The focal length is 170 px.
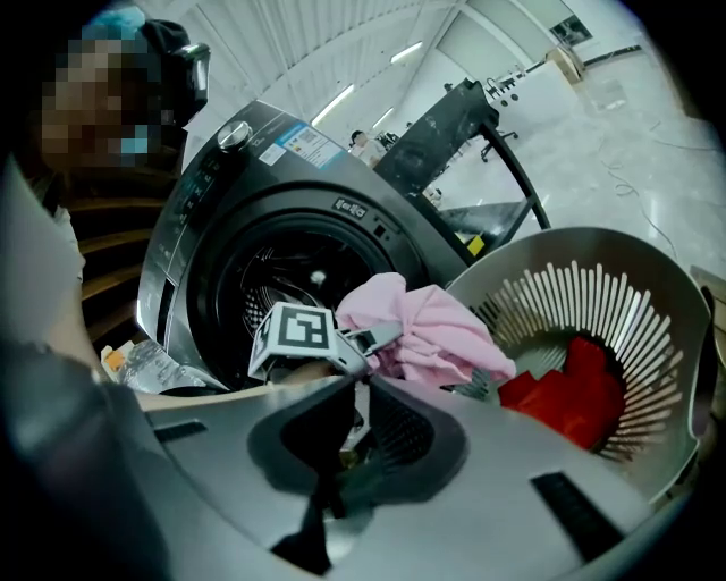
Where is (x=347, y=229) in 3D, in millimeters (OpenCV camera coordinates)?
(-32, -108, 288)

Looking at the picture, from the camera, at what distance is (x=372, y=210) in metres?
0.287

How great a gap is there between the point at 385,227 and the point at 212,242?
1.017 ft

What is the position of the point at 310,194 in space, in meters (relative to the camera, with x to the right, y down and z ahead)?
(-0.094, -0.163, 0.258)

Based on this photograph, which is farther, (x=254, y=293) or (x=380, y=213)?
(x=254, y=293)

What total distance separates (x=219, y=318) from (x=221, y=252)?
0.126 metres

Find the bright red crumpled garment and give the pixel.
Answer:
(573, 393)

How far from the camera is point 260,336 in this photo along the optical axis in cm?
16.6

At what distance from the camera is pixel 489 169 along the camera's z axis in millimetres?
1746

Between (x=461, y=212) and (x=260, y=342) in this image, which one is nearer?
(x=260, y=342)

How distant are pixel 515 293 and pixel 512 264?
64 millimetres

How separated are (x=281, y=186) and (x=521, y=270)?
421mm

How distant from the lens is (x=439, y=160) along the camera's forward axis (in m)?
0.401

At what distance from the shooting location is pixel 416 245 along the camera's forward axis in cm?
31.5

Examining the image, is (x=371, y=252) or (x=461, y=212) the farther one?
(x=461, y=212)

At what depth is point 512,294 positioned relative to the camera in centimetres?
26.0

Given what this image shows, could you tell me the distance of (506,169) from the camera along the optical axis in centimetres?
141.3

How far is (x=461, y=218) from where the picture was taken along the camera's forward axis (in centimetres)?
86.7
